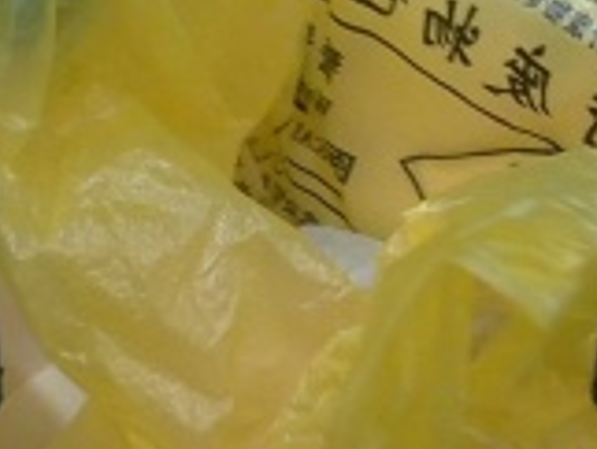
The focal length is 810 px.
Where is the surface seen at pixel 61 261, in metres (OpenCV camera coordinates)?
(-0.031, 0.005, 0.102)

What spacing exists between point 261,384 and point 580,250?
1.78 inches

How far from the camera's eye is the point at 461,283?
92 mm

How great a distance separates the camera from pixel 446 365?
93 millimetres

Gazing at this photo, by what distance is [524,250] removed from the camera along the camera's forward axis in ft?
0.312

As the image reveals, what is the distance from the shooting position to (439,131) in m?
0.213

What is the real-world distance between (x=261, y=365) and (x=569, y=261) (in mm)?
43

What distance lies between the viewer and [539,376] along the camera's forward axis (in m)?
0.097

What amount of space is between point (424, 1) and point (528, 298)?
0.403ft

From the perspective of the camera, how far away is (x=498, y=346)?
0.095 m

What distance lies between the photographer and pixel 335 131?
235 millimetres

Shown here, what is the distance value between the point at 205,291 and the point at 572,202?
1.91 inches

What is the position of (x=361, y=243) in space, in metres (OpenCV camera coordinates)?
(0.018, 0.006, 0.251)

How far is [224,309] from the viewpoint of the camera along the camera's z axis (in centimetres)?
11.2

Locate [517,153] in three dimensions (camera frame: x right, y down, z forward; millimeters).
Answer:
(52, -17, 202)

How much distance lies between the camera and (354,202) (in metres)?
0.244
